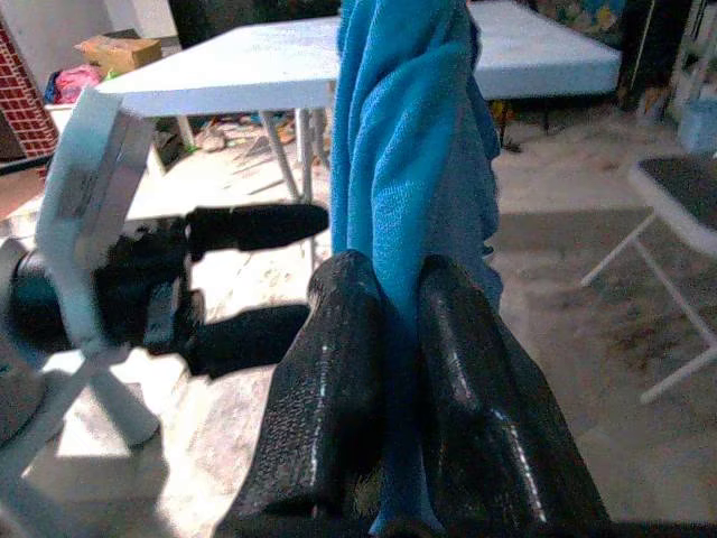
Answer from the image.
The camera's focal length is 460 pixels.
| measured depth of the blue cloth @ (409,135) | 8.4 cm. |
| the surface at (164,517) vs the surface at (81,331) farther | The surface at (164,517). |
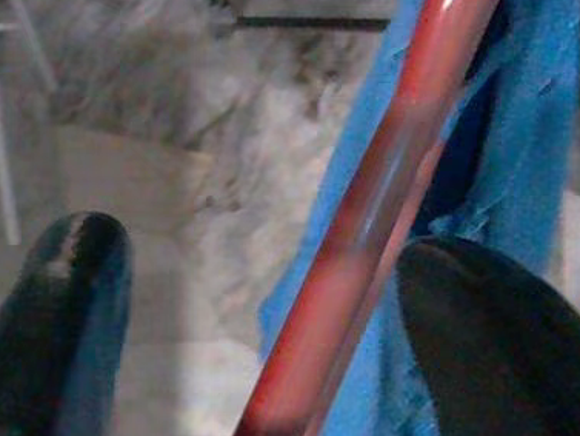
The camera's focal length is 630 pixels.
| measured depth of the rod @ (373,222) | 10.8 cm. |
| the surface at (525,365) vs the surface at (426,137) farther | The surface at (426,137). |
